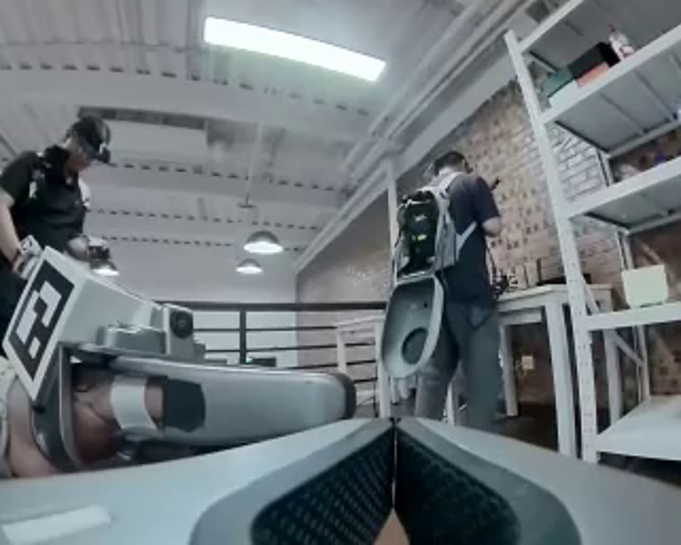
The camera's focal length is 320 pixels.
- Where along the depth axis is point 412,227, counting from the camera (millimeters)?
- 1369 mm.
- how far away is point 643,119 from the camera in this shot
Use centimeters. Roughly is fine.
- 94 cm.
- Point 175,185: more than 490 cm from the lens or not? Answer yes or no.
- No.
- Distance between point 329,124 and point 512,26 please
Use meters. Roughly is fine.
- 1.85 m.
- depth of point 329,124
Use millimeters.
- 3001 mm.
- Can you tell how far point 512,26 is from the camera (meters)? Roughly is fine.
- 1.69 m.
